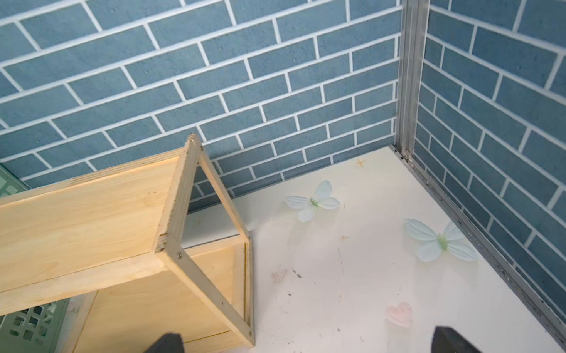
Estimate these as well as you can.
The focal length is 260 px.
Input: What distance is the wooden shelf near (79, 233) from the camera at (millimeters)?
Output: 298 mm.
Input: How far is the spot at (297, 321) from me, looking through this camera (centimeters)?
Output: 38.0 cm.
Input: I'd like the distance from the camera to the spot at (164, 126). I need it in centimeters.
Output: 52.0 cm.
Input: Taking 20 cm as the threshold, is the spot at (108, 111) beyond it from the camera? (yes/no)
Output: Yes.
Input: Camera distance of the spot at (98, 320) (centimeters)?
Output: 44.1 cm.
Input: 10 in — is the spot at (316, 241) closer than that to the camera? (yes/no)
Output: No.
